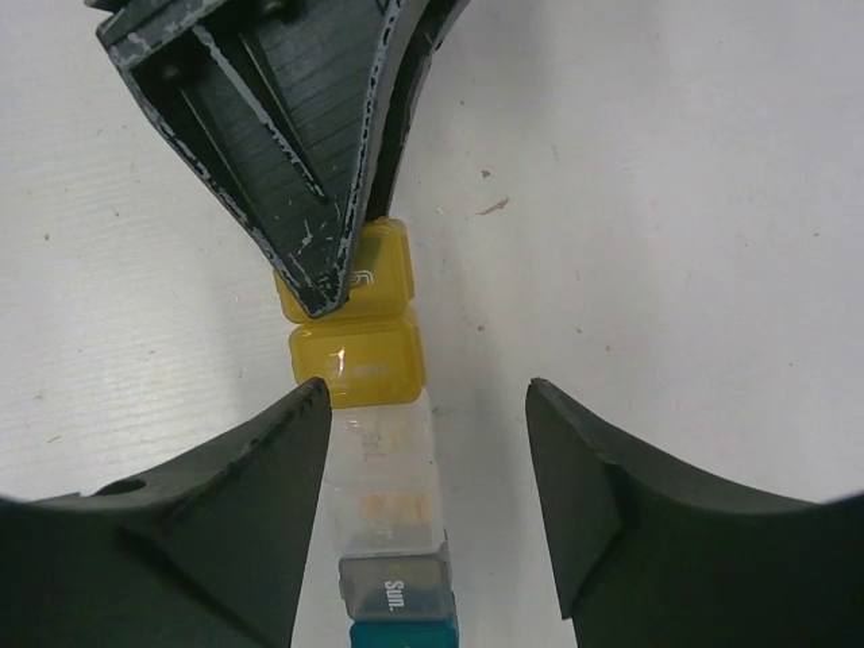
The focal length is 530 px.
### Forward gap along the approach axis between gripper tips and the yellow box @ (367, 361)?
1.3cm

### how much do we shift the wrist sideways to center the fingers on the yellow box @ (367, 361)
1.9cm to the left

